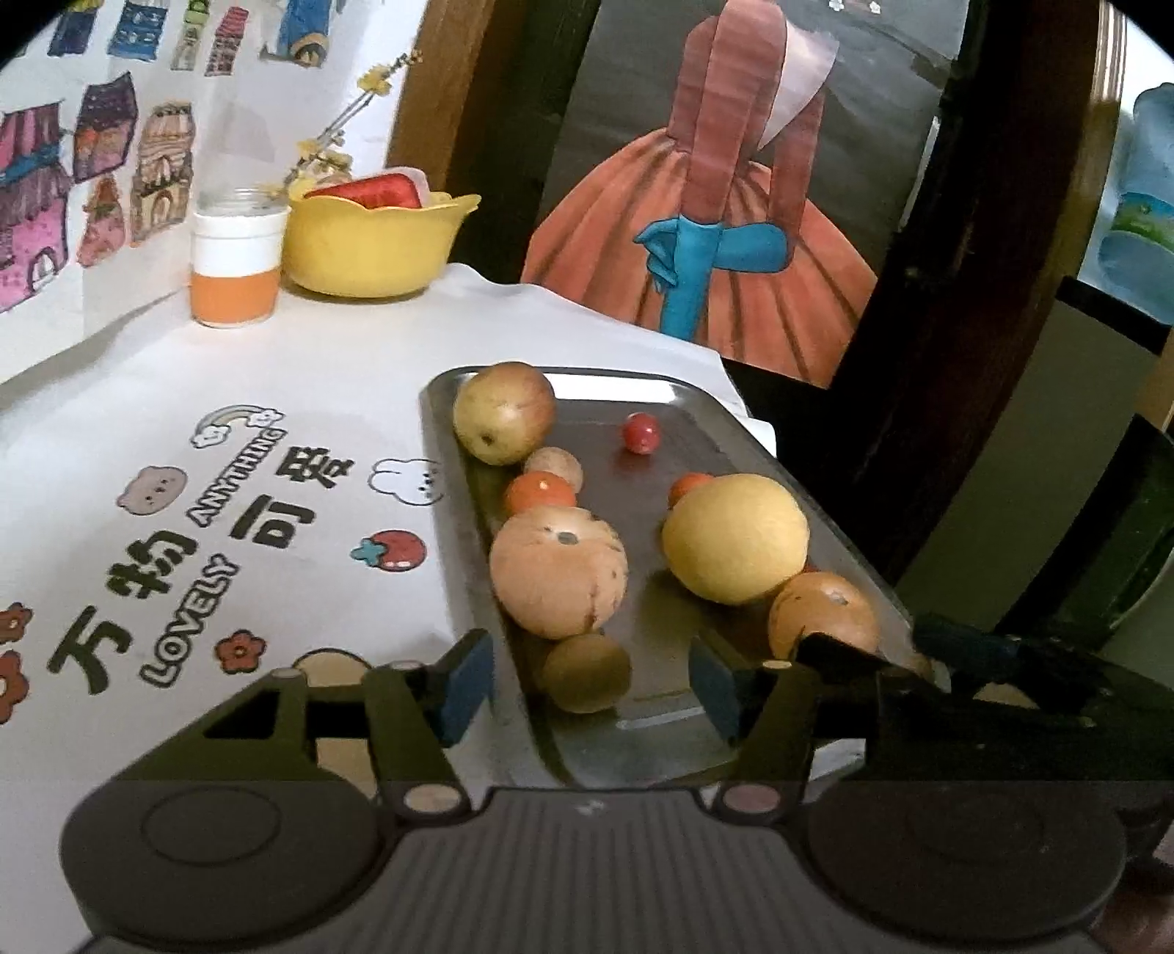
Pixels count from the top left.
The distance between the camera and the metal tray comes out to 0.18 m.
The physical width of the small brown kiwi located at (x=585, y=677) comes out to 0.03 m.
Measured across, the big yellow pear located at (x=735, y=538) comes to 0.06 m.
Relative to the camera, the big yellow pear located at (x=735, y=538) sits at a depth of 0.21 m.
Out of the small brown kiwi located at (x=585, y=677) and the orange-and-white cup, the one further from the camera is the orange-and-white cup.
